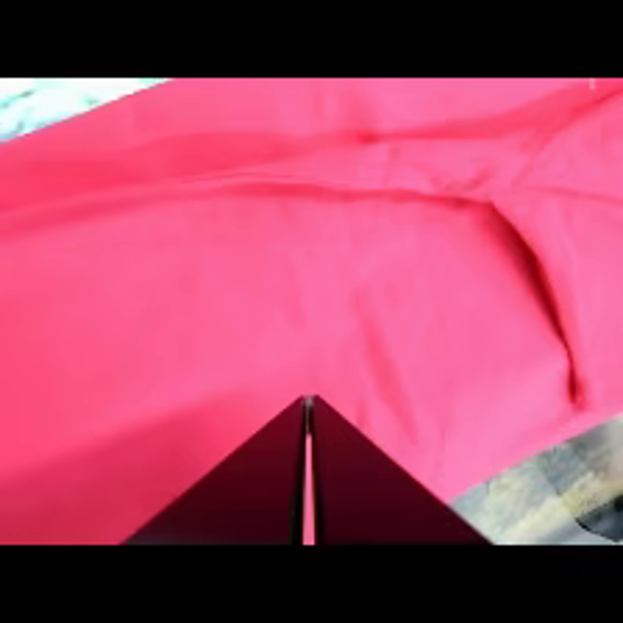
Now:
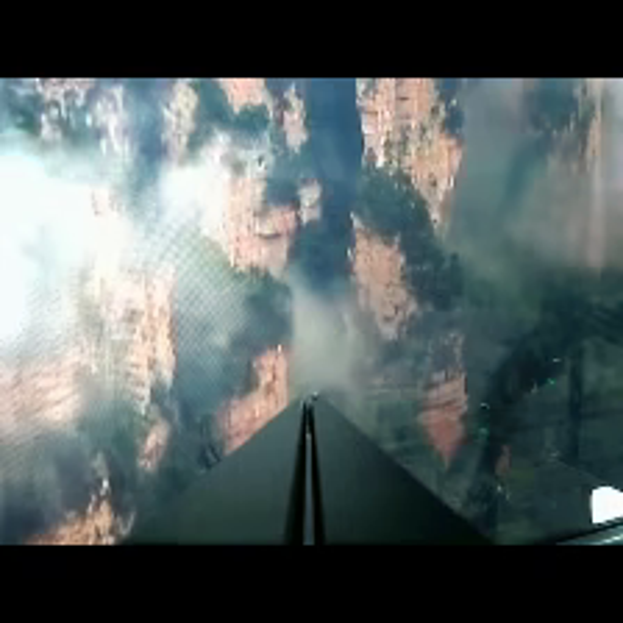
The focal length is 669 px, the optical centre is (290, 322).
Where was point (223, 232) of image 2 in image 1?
out of view
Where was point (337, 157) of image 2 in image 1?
out of view
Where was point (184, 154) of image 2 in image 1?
out of view
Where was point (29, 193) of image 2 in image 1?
out of view
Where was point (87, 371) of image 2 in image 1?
out of view
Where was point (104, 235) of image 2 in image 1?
out of view
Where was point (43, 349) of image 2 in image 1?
out of view
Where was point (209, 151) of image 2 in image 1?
out of view
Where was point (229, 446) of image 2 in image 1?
out of view
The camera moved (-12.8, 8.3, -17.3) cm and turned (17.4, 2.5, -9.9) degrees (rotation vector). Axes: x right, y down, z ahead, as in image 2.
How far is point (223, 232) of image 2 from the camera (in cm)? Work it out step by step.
Match in image 1: out of view, so can't triangulate
Estimated depth ≈ 32.4 cm
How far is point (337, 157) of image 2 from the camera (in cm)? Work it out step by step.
Match in image 1: out of view, so can't triangulate
Estimated depth ≈ 33.9 cm
